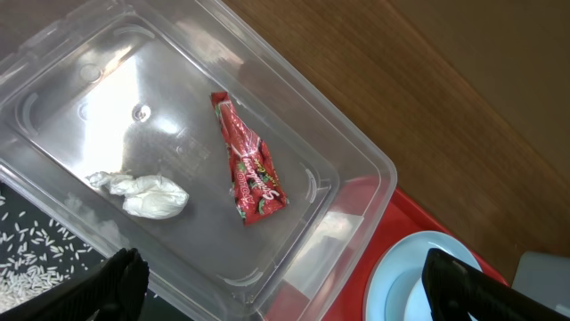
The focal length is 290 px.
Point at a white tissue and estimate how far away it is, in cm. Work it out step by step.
Position in the image: (155, 197)
Opposite edges: (135, 215), (138, 177)
Size in pixels = √((138 − 135)² + (215 − 177)²) = 38 px
Real size ≈ 3.2 cm
Distance = focal length × real size / size in pixels = 290 × 3.2 / 38 = 24.4 cm
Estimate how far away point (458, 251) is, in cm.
36.2
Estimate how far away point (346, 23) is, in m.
0.393
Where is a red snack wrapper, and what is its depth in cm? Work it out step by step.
Position in the image: (260, 196)
Opposite edges: (219, 92), (267, 216)
Size in pixels = √((267 − 219)² + (216 − 92)²) = 133 px
Real size ≈ 13.6 cm
Distance = focal length × real size / size in pixels = 290 × 13.6 / 133 = 29.7 cm
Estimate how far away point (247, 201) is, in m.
0.290
